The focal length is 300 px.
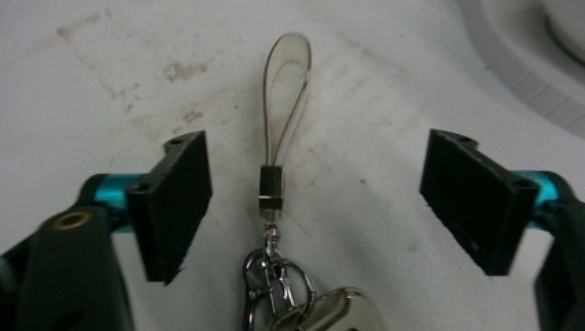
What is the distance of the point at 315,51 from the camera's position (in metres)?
0.167

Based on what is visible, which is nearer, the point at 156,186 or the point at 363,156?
the point at 156,186

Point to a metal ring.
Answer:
(276, 275)

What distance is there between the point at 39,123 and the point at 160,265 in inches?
4.51

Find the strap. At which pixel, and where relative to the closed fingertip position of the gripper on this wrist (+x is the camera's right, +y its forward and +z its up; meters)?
[284, 88], offset (-0.012, 0.039, 0.045)

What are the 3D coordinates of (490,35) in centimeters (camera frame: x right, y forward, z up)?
(10.9, 16.4, 7.1)

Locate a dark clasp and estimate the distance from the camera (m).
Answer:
(271, 186), 0.106 m

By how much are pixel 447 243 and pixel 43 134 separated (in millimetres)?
177

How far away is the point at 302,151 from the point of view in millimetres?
134

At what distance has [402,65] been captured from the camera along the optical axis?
0.539 ft

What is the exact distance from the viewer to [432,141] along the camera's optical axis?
10.0cm

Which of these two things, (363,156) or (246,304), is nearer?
(246,304)

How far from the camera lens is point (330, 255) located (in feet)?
0.368

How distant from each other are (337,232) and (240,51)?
11.0 cm

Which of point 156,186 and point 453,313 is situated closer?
point 156,186

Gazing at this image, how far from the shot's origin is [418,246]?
0.115 m

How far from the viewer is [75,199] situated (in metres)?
0.118

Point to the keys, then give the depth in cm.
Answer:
(304,306), 8.6 cm

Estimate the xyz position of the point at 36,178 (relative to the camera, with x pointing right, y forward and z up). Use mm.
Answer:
(-104, 121, -6)

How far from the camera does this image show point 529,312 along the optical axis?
0.346 ft

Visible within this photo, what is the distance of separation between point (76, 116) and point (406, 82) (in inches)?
6.41
